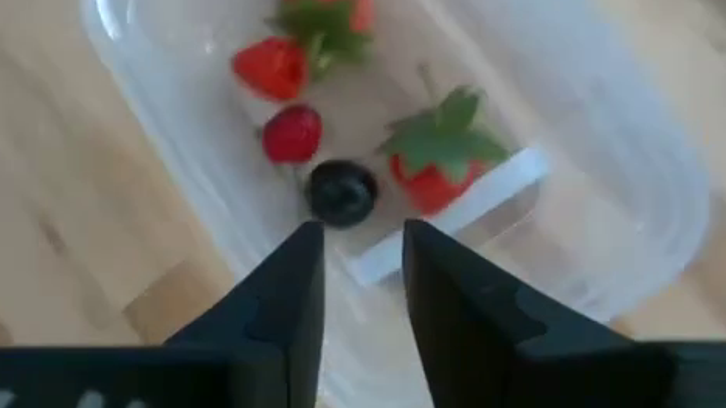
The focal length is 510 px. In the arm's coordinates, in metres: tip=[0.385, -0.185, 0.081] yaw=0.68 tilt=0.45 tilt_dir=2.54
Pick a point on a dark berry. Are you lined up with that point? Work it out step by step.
Dark berry: pixel (343, 191)
Going straight down, the gripper lands at: (378, 219)
Error right in the image: about -0.012 m
Error up in the image: about 0.011 m
Image right, in the arm's axes = (cos(yaw), sin(yaw)) = (cos(0.68), sin(0.68)) = (0.778, 0.629)
Image up, in the arm's axes = (-sin(yaw), cos(yaw)) = (-0.629, 0.778)
Move = error right * image right + error up * image up = -0.012 * (0.778, 0.629) + 0.011 * (-0.629, 0.778) = (-0.016, 0.001) m
Target = tip + move = (0.385, -0.185) + (-0.016, 0.001) = (0.369, -0.184) m
Length of the move = sqrt((-0.016)^2 + 0.001^2) = 0.016 m
Lined up (within 0.02 m)? 0.016 < 0.02, so yes
